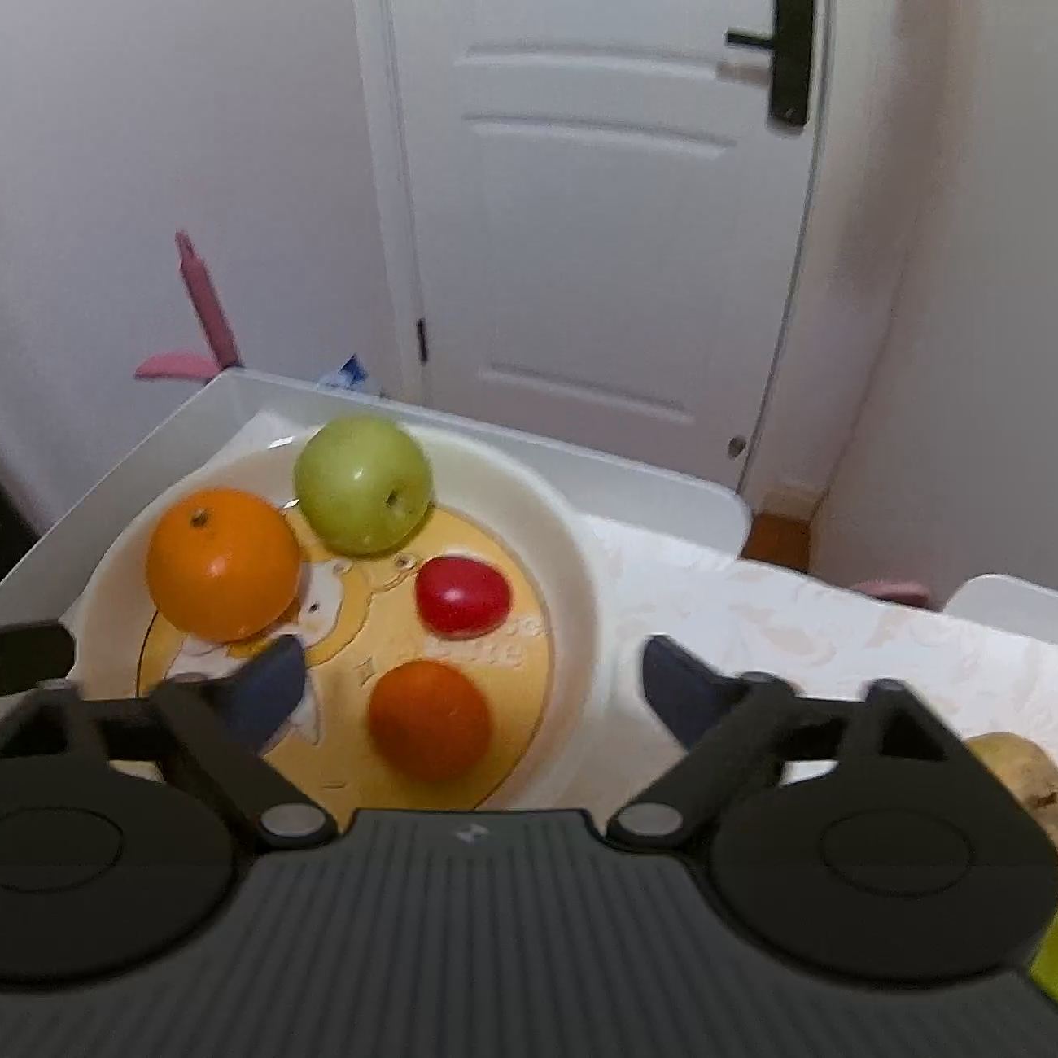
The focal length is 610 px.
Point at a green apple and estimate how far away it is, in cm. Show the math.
Location: (364, 483)
Opposite edges: (314, 436), (411, 533)
Span in the image = √((411 - 314)² + (533 - 436)²) = 137 px
Real span ≈ 5.5 cm
Distance = focal length · real span / span in the image = 610 · 5.5 / 137 = 24.5 cm
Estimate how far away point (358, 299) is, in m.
1.220
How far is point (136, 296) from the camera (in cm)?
72.2
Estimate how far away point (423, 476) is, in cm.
24.4
